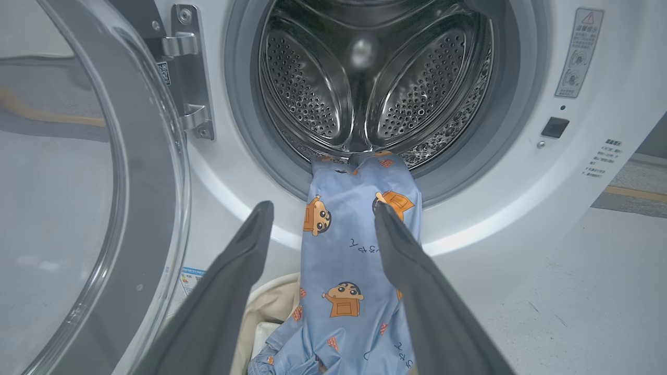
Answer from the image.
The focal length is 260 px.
Prompt: Does the surface at <571, 326> appear deeper in the image than the surface at <369, 282>?
Response: yes

Prompt: Would you say the surface at <472, 147> is behind the surface at <276, 299>, depth-wise, from the camera's view?
Response: no

Prompt: How far off is the surface at <278, 275> from whoever took this picture? Use millimetres. Write numbers in words.
Response: four hundred twenty-four millimetres

Prompt: Tell me the distance from the camera to the grey gasket at <244, 135>. Use millimetres. Write numbers in words.
Response: three hundred two millimetres

Prompt: From the camera, how far is the surface at <578, 295>? Use millimetres. Write numbers in words.
Response: six hundred sixty-two millimetres

